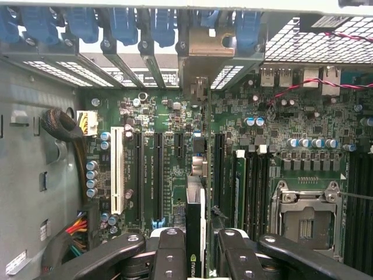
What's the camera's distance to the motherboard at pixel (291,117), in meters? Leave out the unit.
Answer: 0.24
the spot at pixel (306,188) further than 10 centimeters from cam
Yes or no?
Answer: yes
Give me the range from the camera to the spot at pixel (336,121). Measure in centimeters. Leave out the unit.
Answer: 24
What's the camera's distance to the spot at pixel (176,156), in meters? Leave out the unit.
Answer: 0.23
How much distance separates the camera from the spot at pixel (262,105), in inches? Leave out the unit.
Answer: 9
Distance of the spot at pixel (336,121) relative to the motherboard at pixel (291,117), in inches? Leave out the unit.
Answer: 2
